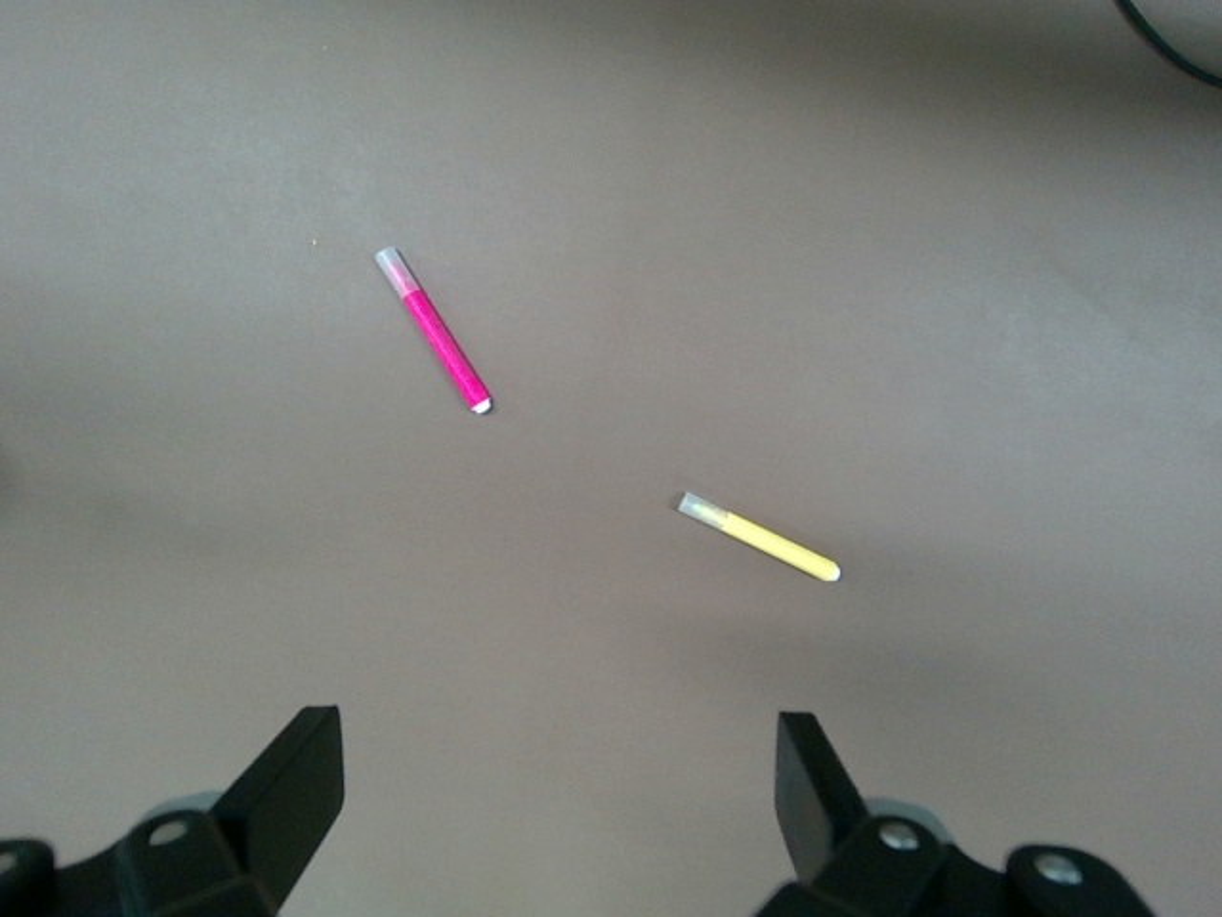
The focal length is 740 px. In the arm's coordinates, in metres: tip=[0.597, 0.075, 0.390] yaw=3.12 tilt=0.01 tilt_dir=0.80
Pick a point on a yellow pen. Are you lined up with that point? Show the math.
Yellow pen: at (697, 507)
Going straight down, the gripper lands at: (598, 477)
Error right in the image ≈ 0.075 m
Error up in the image ≈ -0.023 m
Image right, in the arm's axes = (cos(yaw), sin(yaw)) = (cos(3.12), sin(3.12)) = (-1.000, 0.022)
Image up, in the arm's axes = (-sin(yaw), cos(yaw)) = (-0.022, -1.000)
Move = error right × image right + error up × image up = 0.075 × (-1.000, 0.022) + (-0.023) × (-0.022, -1.000) = (-0.074, 0.025) m
New position = tip + move = (0.597, 0.075) + (-0.074, 0.025) = (0.523, 0.100) m
Length of the move = √((-0.074)² + 0.025²) = 0.078 m
Lined up (within 0.02 m)? 0.078 ≥ 0.02, so no
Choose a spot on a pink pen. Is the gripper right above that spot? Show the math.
Pink pen: at (388, 258)
Going straight down, the gripper lands at: (598, 477)
Error right in the image ≈ -0.149 m
Error up in the image ≈ 0.161 m
Image right, in the arm's axes = (cos(yaw), sin(yaw)) = (cos(3.12), sin(3.12)) = (-1.000, 0.022)
Image up, in the arm's axes = (-sin(yaw), cos(yaw)) = (-0.022, -1.000)
Move = error right × image right + error up × image up = -0.149 × (-1.000, 0.022) + 0.161 × (-0.022, -1.000) = (0.145, -0.164) m
New position = tip + move = (0.597, 0.075) + (0.145, -0.164) = (0.742, -0.089) m
Length of the move = √(0.145² + (-0.164)²) = 0.219 m
Lined up (within 0.02 m)? 0.219 ≥ 0.02, so no
